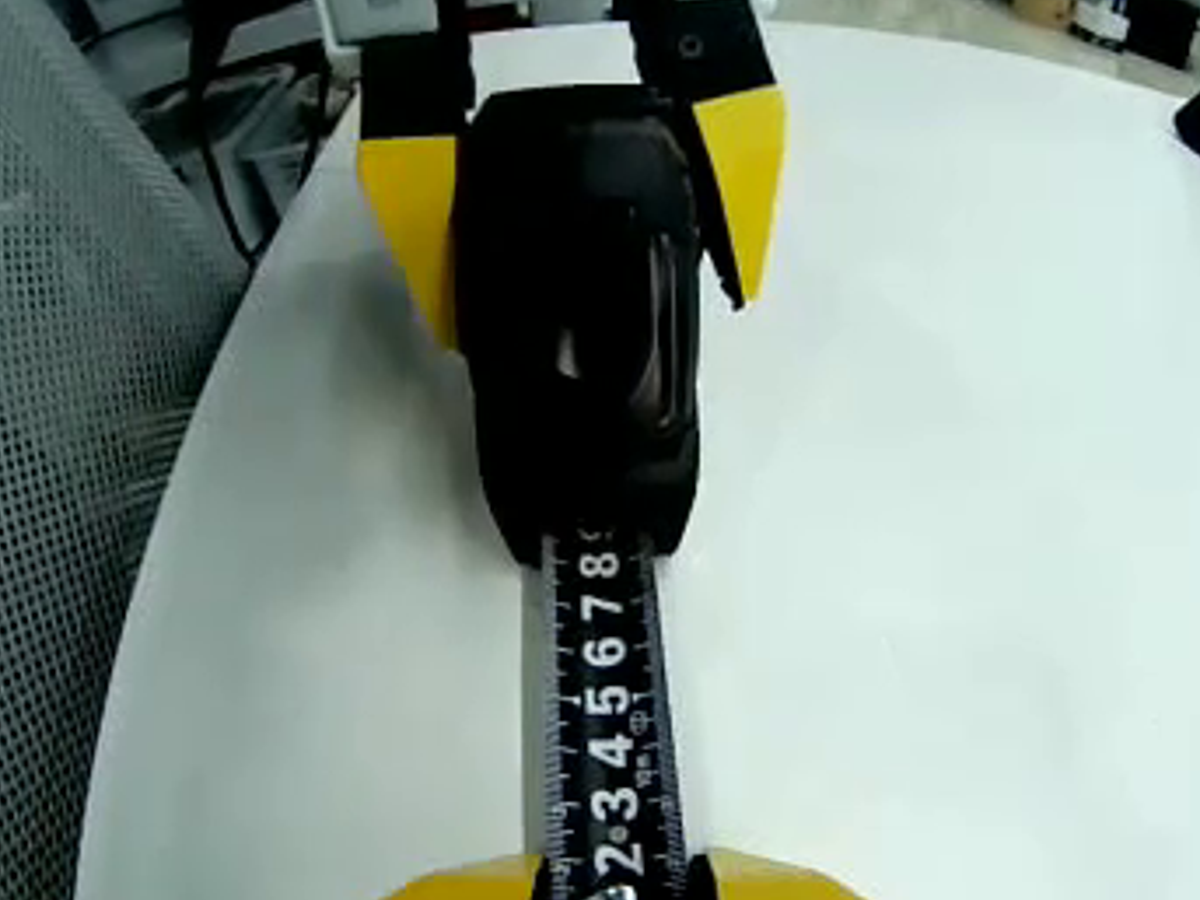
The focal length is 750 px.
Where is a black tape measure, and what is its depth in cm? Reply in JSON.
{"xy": [617, 859], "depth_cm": 11.6}
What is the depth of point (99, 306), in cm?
19.3
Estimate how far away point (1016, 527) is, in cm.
16.7
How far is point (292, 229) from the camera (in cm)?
26.5
